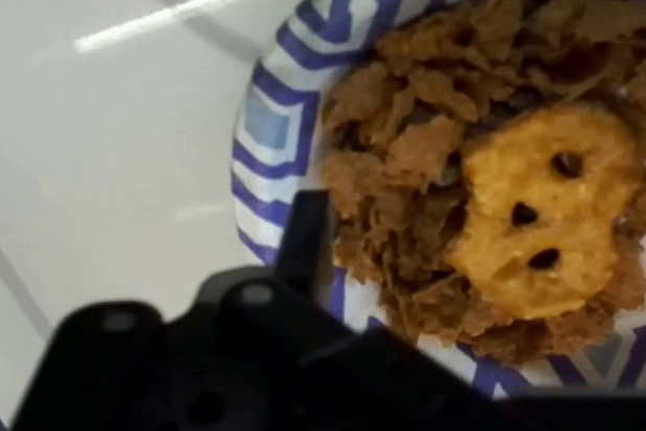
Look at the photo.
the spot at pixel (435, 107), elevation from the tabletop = 1.7 cm.
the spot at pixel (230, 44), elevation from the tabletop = 0.0 cm.
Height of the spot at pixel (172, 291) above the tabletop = 0.0 cm.
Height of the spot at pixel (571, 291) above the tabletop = 1.9 cm.
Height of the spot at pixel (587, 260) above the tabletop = 1.6 cm.
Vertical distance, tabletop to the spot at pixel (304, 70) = 3.7 cm.
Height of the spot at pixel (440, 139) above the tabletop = 2.2 cm.
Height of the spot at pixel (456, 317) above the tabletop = 2.2 cm.
